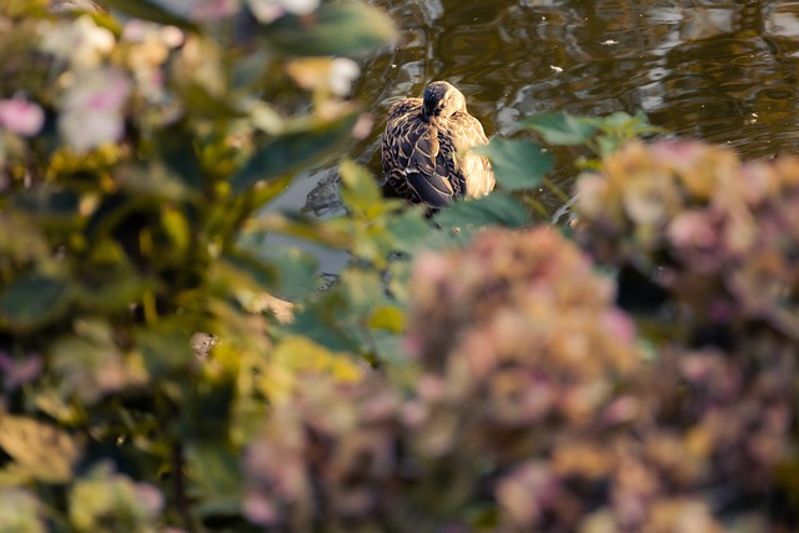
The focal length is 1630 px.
A ruler laid along the green leaf @ column 294, row 152 would read about 3.7 in.
The physical width of the white flower @ column 95, row 109 comes out to 1.7 in.
